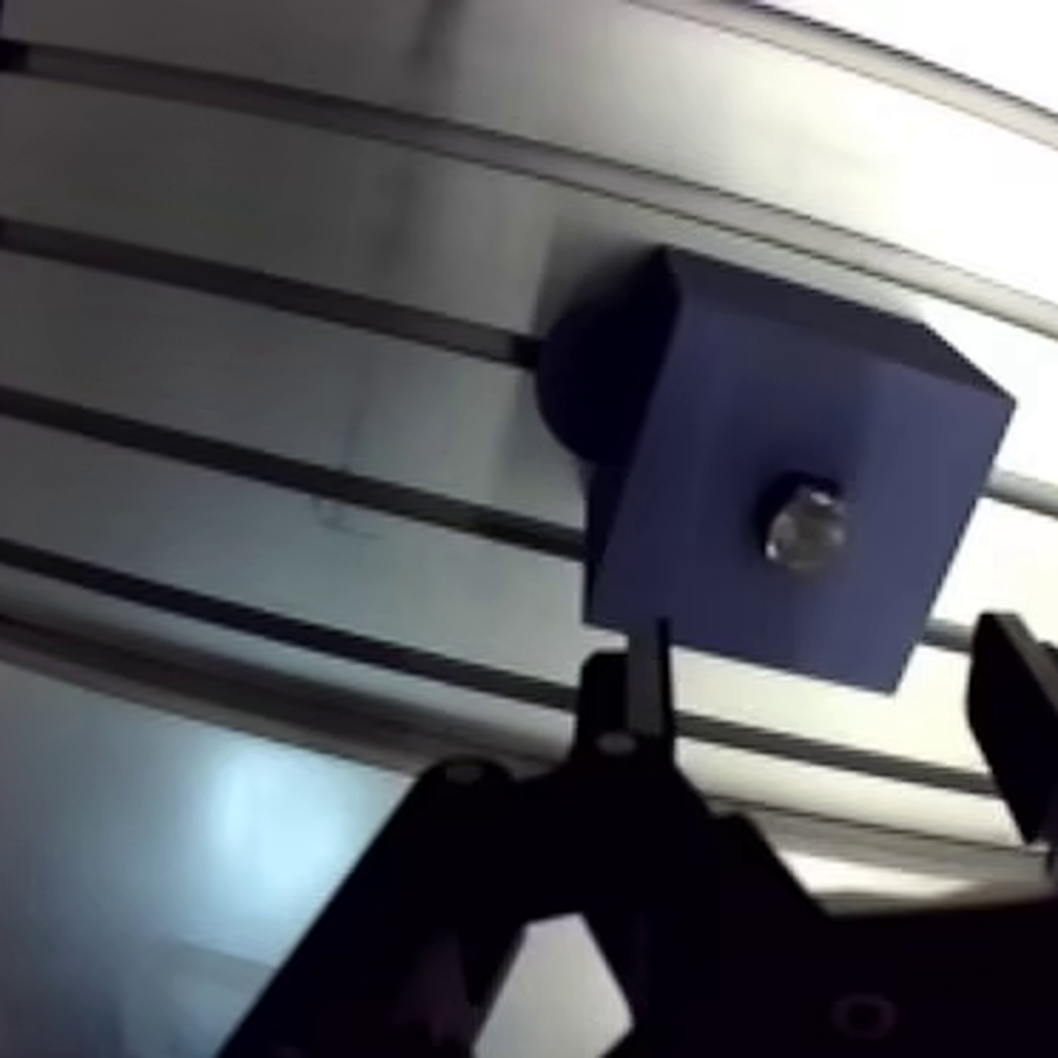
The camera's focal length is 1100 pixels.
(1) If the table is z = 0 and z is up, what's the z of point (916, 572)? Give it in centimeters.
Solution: It's 7.1 centimetres up.
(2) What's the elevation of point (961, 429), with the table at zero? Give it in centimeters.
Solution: Its height is 7.0 centimetres.
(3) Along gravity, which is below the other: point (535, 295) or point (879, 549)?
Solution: Point (535, 295) is lower.
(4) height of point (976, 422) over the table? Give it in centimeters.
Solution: It's 7.1 centimetres up.
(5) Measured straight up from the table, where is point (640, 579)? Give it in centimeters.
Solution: It's 7.2 centimetres up.
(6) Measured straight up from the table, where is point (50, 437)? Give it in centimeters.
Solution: Its height is 0.0 centimetres.
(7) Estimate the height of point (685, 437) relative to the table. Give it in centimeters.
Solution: Its height is 7.1 centimetres.
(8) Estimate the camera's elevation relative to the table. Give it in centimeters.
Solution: The camera is at 27.9 centimetres.
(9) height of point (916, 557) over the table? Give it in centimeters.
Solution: It's 7.1 centimetres up.
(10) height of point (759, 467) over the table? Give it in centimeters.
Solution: It's 7.1 centimetres up.
